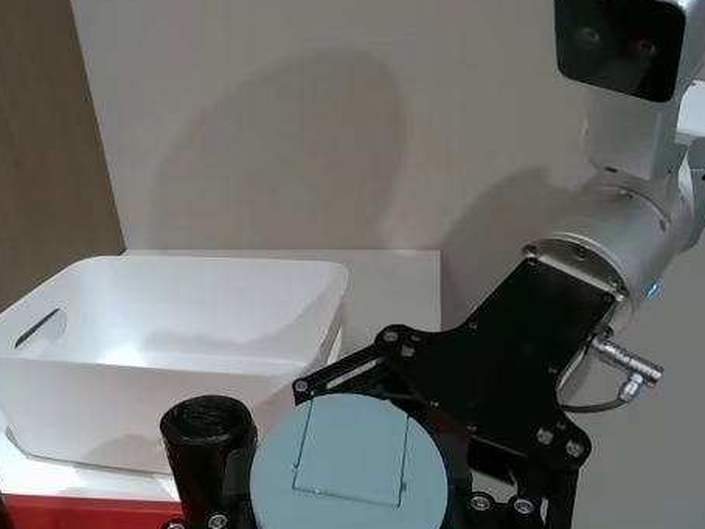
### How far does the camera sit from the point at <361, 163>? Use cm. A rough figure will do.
Roughly 85 cm.

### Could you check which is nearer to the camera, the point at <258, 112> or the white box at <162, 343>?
Pretty sure it's the white box at <162, 343>.

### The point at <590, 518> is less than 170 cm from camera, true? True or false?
True

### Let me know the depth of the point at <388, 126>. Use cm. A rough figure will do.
It's 83 cm away.

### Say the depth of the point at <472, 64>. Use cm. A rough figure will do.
79 cm from the camera.

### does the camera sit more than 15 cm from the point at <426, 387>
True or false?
True

